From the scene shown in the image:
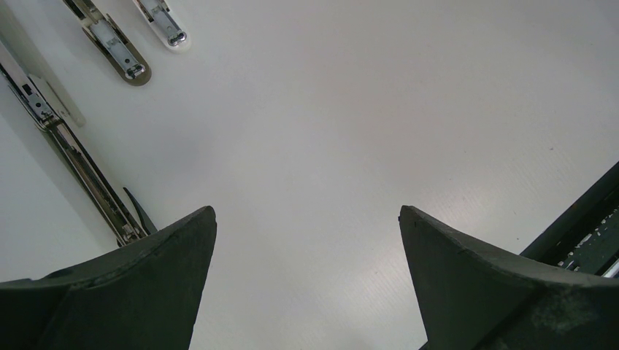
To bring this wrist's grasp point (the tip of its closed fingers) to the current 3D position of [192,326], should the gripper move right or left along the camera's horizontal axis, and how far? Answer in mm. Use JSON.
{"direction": "left", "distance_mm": 43}

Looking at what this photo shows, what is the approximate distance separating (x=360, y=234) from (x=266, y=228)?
100mm

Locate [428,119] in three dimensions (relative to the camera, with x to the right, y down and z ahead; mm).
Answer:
(133, -66, 358)

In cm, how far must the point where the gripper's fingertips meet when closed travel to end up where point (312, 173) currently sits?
18.4

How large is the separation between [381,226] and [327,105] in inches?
5.62

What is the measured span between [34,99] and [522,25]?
1.744 feet

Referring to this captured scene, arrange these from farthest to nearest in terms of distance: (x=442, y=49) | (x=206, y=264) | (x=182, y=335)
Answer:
1. (x=442, y=49)
2. (x=206, y=264)
3. (x=182, y=335)

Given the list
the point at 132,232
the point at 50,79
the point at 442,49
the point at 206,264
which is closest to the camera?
the point at 206,264

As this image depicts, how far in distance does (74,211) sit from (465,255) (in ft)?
1.099

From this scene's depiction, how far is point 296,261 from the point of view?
0.322 metres

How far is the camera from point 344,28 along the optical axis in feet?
1.147

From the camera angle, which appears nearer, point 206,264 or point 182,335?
point 182,335

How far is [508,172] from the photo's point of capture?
37.0 cm

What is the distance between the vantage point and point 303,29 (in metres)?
0.342

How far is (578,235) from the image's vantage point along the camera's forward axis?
0.379 m

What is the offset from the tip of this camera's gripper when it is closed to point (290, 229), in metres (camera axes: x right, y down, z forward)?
(-0.020, 0.036, 0.174)

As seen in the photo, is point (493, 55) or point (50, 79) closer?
point (50, 79)

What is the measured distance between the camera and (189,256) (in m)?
0.116

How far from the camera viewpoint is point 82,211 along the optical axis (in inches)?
11.53

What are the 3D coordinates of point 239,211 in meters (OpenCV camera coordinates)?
(-0.073, 0.034, 0.317)

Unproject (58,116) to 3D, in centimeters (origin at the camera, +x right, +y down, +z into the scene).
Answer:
(-22.3, -5.4, 27.4)

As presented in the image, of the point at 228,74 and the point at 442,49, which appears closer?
the point at 228,74

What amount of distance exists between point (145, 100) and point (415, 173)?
0.959 ft

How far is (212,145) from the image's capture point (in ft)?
1.042

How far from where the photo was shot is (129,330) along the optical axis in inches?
3.09

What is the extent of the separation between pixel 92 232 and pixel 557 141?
20.70 inches

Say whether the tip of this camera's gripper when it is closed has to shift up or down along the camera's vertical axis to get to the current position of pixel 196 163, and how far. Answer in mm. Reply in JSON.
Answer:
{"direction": "up", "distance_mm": 31}
